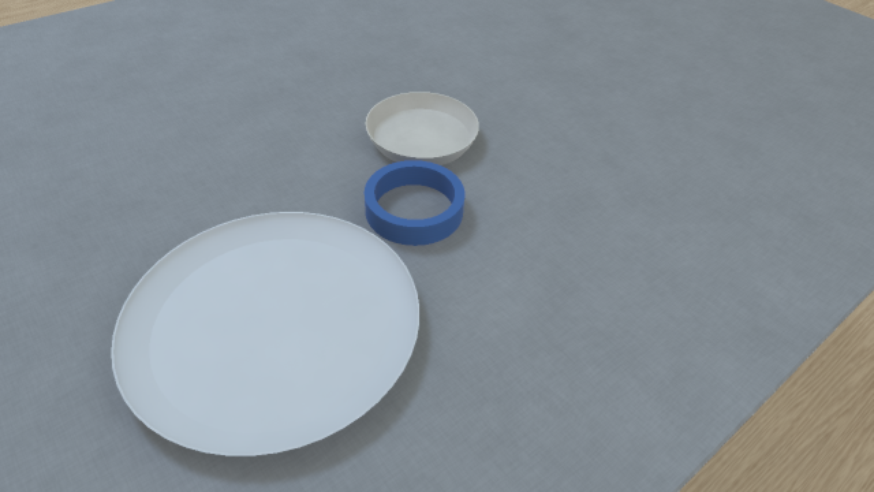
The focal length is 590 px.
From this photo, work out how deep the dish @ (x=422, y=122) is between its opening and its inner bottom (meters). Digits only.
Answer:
0.017
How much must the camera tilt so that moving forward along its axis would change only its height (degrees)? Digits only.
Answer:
44
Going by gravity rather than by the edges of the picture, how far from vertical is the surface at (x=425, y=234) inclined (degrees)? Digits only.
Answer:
0
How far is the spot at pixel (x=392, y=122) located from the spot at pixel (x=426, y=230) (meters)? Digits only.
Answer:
0.193
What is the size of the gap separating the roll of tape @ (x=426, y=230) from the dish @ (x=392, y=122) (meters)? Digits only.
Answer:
0.010
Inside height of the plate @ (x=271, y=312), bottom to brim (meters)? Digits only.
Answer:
0.013
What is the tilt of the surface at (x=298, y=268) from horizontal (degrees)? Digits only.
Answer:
0
